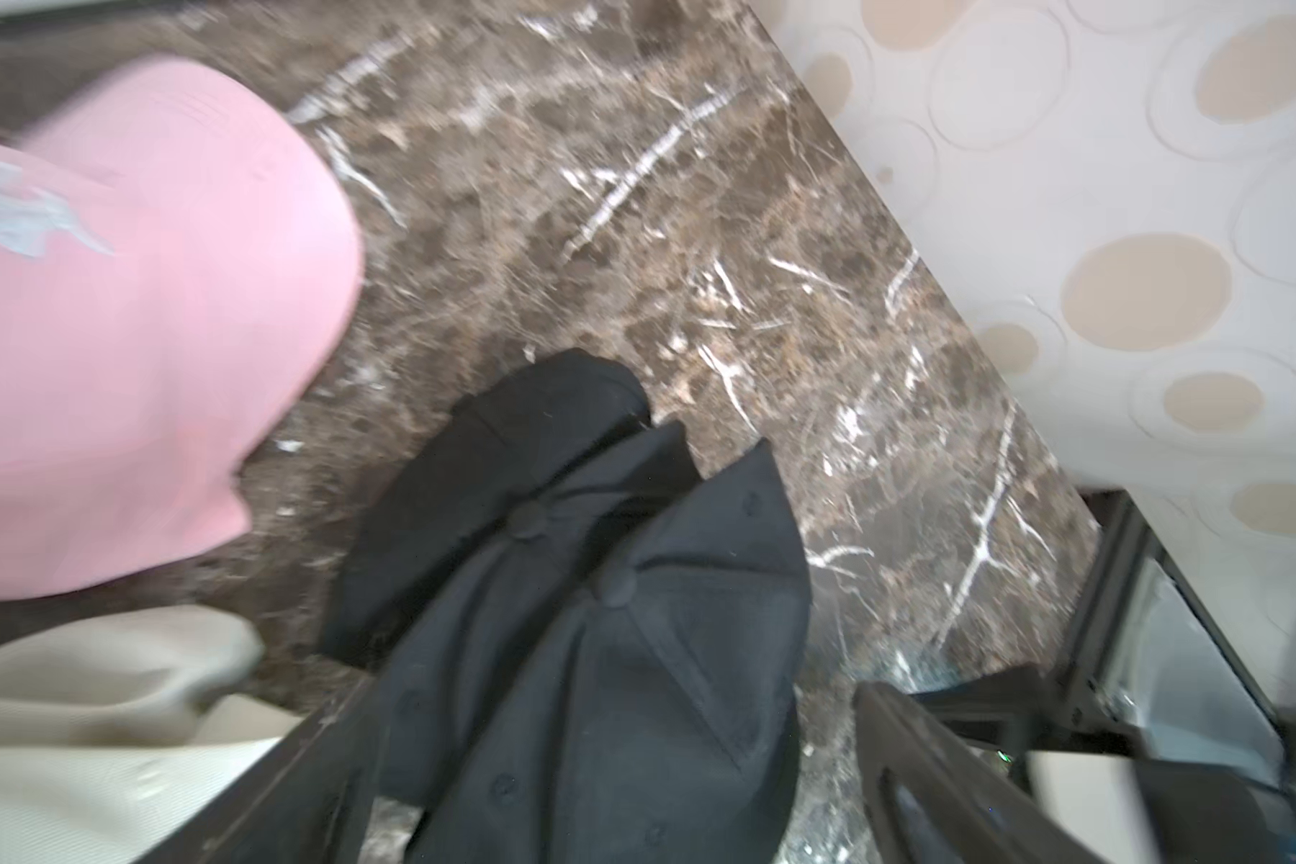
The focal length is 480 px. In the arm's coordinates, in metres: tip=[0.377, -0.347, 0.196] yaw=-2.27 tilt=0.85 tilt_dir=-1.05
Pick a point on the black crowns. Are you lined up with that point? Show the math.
Black crowns: pixel (589, 599)
Going straight down, the gripper lands at: (533, 658)
Offset right in the picture ≈ 0.019 m
Offset up in the picture ≈ 0.018 m
Picture right, in the arm's axes = (cos(yaw), sin(yaw)) = (cos(-2.27), sin(-2.27)) = (-0.644, -0.765)
Picture up, in the arm's axes = (-sin(yaw), cos(yaw)) = (0.765, -0.644)
Move = offset right × picture right + offset up × picture up = 0.019 × (-0.644, -0.765) + 0.018 × (0.765, -0.644) = (0.002, -0.026) m
Goal = tip + move = (0.377, -0.347) + (0.002, -0.026) = (0.379, -0.373) m
Length of the move = √(0.002² + (-0.026)²) = 0.026 m
Lined up (within 0.02 m)? 0.026 ≥ 0.02, so no
